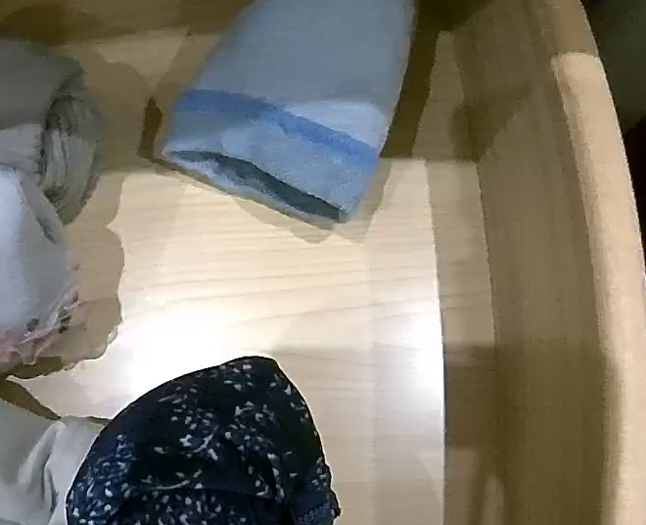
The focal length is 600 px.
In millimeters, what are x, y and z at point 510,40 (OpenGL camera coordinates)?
(58, 66, -165)

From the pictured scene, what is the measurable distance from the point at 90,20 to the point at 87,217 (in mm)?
83

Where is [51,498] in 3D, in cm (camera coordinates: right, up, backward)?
(-7.7, -6.7, -15.0)

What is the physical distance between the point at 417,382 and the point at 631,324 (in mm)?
84

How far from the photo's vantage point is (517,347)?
0.18 m

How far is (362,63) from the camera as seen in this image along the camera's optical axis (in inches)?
6.63

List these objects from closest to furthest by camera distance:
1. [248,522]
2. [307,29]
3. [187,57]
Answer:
[248,522] → [307,29] → [187,57]

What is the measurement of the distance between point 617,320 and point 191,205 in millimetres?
136

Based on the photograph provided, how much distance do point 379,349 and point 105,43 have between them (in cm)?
15.0

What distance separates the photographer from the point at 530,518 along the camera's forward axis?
159 mm

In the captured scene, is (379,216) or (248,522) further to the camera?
(379,216)

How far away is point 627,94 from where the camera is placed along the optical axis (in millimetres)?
168

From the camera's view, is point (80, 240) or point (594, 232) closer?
point (594, 232)

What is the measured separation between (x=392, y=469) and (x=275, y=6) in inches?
5.77

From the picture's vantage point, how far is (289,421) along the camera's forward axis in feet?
0.38

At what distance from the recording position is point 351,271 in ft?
0.65

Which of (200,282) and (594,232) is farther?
(200,282)

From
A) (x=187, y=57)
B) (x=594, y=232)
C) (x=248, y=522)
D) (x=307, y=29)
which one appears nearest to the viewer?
(x=248, y=522)

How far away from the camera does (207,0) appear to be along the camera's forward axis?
8.47 inches

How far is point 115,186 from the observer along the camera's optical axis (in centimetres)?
19.8

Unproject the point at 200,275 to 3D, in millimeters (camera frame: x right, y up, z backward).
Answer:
(-40, -4, -194)

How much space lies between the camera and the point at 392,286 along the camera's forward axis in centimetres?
19.9

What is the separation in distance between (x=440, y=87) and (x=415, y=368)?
0.10 metres
